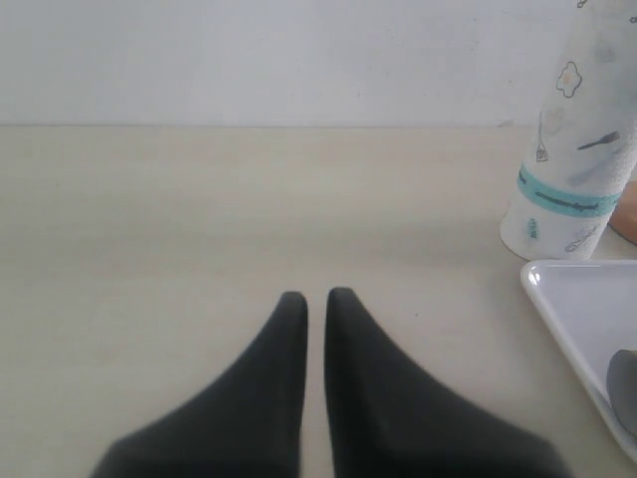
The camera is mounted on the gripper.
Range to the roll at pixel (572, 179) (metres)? 0.385
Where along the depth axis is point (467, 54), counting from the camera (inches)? 25.2
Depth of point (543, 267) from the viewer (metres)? 0.419
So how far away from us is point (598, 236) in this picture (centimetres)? 42.8
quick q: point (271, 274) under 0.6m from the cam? yes
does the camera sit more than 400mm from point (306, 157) yes
